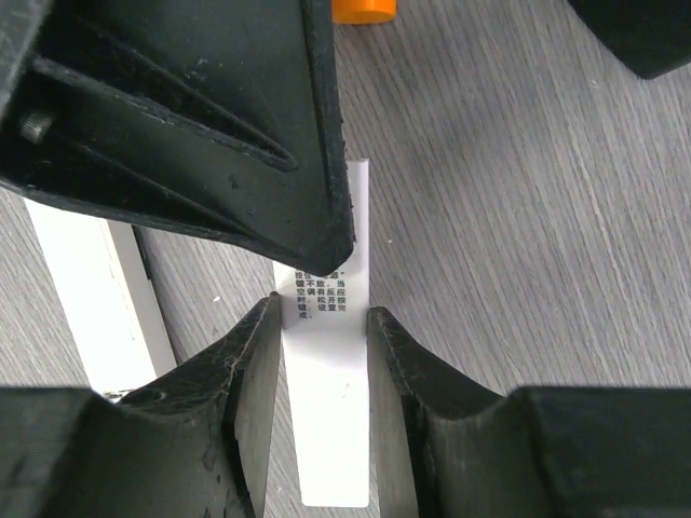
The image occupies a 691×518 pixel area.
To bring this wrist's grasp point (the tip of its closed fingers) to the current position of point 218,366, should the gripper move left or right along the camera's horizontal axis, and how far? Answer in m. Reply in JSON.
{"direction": "left", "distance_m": 0.018}

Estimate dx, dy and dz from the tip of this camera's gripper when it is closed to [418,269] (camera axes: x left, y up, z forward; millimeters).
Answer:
(-37, 13, 46)

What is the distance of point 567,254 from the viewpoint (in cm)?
19.2

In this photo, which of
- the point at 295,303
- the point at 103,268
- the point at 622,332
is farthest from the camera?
the point at 622,332

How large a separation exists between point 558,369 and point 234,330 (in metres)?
0.153

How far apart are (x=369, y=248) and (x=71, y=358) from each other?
14.7 cm

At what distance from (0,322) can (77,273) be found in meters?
0.068

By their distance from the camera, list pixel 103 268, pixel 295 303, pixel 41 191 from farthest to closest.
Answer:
pixel 103 268 → pixel 295 303 → pixel 41 191

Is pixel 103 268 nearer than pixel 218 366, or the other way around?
pixel 218 366

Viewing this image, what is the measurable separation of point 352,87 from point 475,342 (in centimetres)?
11.7

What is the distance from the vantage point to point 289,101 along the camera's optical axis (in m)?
0.088

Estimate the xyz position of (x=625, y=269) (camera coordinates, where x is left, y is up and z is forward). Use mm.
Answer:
(-114, -4, 192)

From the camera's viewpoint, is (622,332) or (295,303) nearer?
(295,303)

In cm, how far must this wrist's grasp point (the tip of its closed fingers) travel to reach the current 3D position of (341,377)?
2.6

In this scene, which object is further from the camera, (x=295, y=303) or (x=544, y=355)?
(x=544, y=355)

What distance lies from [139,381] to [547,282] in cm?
17.3

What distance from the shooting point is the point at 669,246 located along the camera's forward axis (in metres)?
0.190

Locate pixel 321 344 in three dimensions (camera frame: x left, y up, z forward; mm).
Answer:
(8, -28, 153)

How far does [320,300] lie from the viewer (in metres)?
0.145

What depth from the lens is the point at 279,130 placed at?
0.300ft

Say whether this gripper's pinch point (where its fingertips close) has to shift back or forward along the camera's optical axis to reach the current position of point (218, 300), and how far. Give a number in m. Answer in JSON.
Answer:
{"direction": "forward", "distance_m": 0.053}

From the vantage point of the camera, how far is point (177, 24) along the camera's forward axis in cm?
7.5

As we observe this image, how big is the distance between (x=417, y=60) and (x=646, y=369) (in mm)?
162

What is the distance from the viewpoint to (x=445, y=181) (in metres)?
0.187

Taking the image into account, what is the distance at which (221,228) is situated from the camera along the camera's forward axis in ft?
0.339

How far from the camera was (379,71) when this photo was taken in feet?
0.583

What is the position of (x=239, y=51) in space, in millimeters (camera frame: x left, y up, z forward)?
(18, 36, 79)
